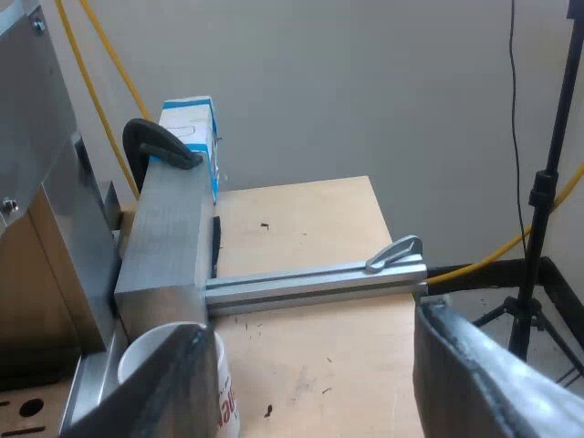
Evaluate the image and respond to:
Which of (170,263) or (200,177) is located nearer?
(170,263)

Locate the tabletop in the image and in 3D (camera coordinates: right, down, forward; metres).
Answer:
[310,219], at (0.014, -0.013, 0.748)

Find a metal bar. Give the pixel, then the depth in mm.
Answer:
(164, 246), 585 mm

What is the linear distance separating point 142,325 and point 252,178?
2.855ft

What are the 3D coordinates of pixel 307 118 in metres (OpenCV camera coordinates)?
(0.018, -0.261, 1.311)

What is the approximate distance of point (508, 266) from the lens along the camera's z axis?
5.539 ft

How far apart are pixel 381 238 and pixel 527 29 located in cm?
79.8

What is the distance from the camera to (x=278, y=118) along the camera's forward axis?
1.305 metres

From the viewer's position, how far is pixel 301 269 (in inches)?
24.13

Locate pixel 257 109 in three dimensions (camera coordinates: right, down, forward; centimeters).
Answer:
(-9.8, -27.7, 128.7)

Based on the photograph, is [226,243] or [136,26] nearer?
[226,243]

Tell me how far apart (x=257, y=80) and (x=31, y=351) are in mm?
885

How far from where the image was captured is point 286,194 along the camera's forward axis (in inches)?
31.68

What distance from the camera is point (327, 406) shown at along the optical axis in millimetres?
500

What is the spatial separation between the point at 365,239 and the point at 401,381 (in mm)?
226

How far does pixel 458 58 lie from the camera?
4.136 feet

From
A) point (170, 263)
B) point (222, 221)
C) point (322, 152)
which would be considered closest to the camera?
point (170, 263)

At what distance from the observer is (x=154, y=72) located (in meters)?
1.221

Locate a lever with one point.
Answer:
(394, 254)

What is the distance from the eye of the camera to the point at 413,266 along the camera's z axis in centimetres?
60.4
